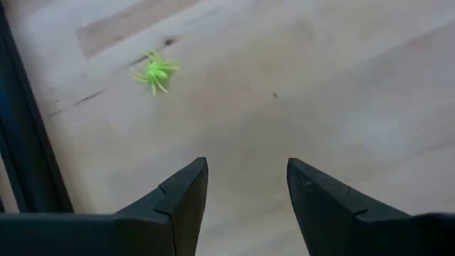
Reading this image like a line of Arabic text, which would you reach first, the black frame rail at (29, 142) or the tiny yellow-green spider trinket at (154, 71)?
the tiny yellow-green spider trinket

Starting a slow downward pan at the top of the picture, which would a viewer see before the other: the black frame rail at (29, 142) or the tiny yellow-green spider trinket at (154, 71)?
the tiny yellow-green spider trinket

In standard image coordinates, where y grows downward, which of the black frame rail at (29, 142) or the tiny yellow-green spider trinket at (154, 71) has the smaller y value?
the tiny yellow-green spider trinket

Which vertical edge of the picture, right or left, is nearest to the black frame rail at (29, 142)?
left

